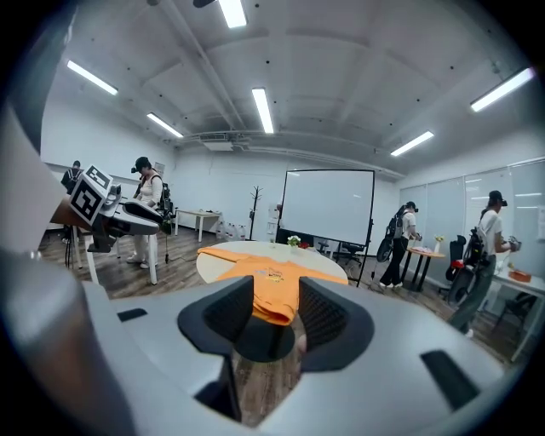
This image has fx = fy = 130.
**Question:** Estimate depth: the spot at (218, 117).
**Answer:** Somewhere near 2.981m.

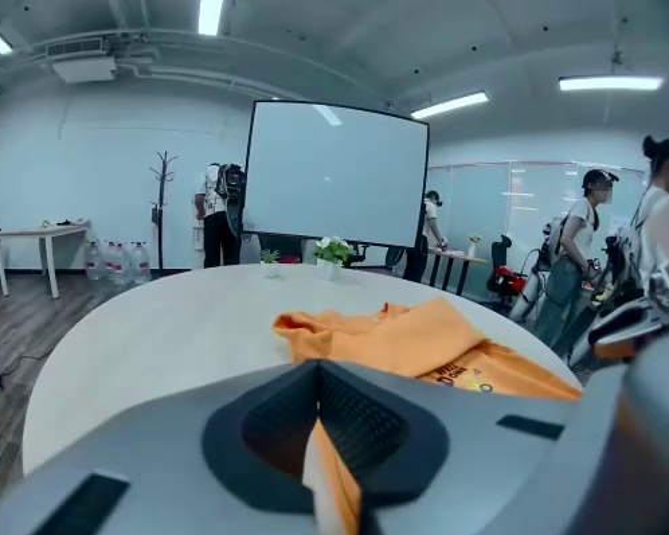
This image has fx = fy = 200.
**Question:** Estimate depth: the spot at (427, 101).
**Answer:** Somewhere near 2.991m.

